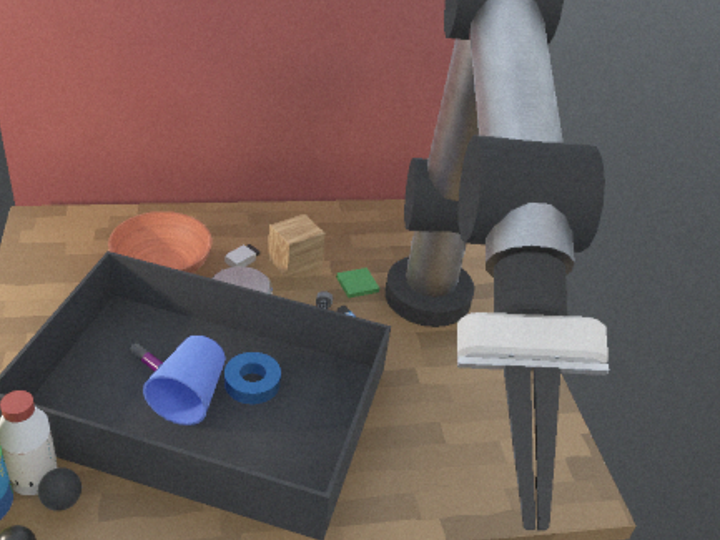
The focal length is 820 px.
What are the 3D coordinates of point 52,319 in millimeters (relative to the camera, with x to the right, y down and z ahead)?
(-359, 58, 941)

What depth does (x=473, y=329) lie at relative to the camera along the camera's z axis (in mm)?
632

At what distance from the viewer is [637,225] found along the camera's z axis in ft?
9.282

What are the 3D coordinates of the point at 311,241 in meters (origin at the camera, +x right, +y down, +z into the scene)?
(-0.068, -0.040, 1.142)

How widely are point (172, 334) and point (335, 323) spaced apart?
0.214 metres

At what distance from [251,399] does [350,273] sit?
0.911ft

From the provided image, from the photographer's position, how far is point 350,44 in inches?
48.27

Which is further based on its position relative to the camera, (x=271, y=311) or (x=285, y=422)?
(x=271, y=311)

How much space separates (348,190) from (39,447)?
2.405 ft

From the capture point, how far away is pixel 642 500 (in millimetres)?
1932

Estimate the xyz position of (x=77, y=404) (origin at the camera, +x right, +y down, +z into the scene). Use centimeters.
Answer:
(-32.8, 15.6, 93.9)

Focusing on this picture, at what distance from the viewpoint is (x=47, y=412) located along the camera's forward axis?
837 millimetres

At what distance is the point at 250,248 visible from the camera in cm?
118.1

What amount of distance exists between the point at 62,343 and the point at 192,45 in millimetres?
479

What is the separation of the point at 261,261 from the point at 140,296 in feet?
0.618

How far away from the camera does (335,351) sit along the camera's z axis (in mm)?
1037

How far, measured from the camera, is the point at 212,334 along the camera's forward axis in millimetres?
1050

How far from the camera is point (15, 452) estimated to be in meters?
0.800

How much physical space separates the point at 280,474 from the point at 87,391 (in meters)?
0.255
